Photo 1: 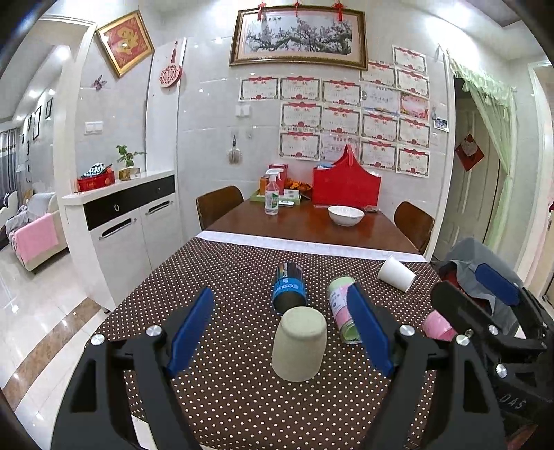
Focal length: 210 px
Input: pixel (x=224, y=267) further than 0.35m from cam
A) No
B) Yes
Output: B) Yes
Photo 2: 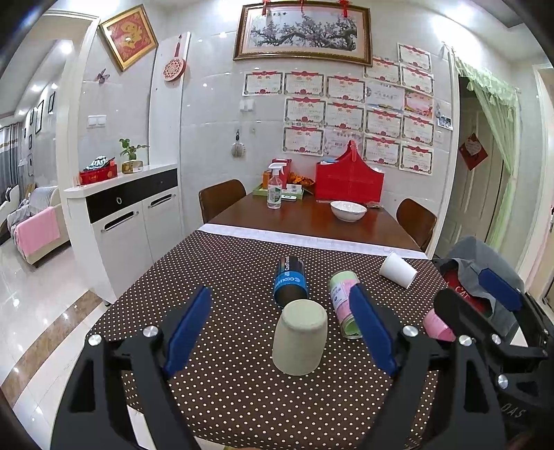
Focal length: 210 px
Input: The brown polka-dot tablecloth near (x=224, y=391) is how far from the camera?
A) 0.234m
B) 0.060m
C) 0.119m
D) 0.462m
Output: A) 0.234m
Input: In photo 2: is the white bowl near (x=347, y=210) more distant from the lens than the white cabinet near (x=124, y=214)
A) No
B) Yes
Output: A) No
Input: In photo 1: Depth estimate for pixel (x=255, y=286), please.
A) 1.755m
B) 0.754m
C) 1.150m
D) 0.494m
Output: D) 0.494m
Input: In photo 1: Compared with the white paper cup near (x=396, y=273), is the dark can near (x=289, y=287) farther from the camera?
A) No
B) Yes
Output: A) No
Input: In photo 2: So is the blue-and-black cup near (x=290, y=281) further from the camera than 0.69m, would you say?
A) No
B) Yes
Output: A) No
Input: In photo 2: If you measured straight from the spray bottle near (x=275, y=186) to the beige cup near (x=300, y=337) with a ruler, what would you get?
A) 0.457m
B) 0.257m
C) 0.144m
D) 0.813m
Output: D) 0.813m
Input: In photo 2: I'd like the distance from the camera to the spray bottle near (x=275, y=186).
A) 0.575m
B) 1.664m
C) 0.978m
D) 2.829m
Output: C) 0.978m
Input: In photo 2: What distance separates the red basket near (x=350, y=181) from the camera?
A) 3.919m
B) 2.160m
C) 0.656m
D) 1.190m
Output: D) 1.190m
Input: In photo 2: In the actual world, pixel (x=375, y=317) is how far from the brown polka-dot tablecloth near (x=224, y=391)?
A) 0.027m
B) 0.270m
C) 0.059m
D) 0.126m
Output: B) 0.270m
